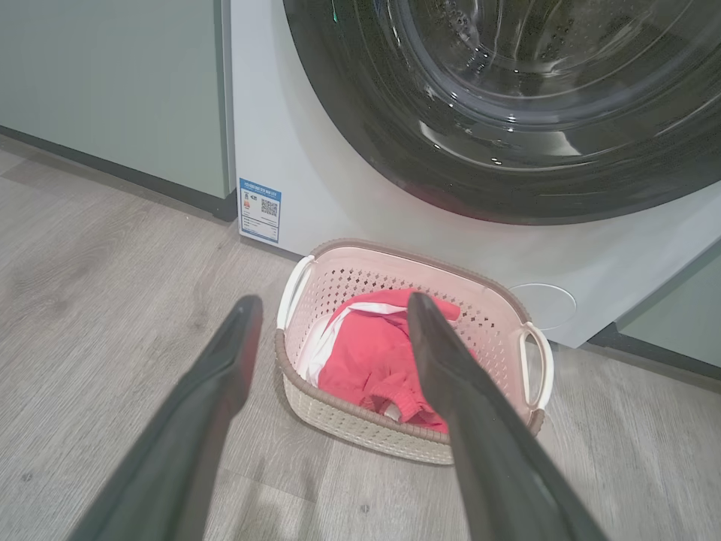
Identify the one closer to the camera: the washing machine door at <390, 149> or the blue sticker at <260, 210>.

washing machine door

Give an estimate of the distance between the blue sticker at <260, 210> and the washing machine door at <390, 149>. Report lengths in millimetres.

264

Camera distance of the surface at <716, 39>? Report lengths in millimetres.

319

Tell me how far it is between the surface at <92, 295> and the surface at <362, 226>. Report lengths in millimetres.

433

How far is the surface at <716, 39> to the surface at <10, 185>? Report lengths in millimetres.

1047

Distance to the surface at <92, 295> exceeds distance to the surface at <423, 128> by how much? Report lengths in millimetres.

140

